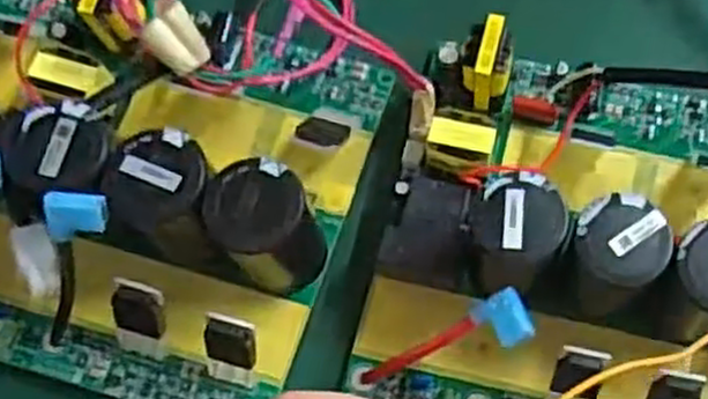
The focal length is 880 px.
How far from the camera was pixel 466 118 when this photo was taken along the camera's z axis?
0.982ft

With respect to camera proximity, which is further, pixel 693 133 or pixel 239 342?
pixel 693 133

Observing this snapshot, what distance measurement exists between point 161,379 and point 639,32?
0.21m

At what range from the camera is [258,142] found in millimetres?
324

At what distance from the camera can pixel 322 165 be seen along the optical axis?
320mm

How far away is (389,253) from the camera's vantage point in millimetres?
287

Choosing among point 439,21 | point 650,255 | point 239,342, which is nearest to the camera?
point 650,255

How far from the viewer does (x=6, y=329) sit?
297 mm

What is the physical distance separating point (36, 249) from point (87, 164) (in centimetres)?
3.3

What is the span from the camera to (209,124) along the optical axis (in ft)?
1.06

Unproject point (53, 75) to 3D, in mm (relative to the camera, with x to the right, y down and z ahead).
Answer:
(-100, -41, 317)

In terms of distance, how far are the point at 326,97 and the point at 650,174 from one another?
0.398ft

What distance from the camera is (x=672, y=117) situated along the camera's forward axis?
310 millimetres

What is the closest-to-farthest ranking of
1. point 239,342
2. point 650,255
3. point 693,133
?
point 650,255 → point 239,342 → point 693,133

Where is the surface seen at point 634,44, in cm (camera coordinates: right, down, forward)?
(10.8, -6.0, 32.8)

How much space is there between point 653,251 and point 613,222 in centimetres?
1.4

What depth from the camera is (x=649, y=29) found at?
0.33 meters

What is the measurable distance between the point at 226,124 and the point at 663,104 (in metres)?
0.16

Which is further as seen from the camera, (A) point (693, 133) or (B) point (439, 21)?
(B) point (439, 21)

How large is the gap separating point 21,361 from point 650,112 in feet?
0.76

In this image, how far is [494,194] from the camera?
256 mm

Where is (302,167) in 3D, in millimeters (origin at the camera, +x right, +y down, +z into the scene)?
(-18, -11, 320)

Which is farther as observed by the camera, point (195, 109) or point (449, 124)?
point (195, 109)
